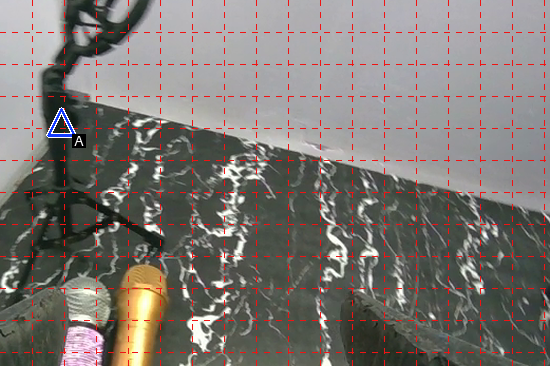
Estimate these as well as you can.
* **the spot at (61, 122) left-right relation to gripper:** left
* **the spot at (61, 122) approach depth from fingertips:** 23.5 cm
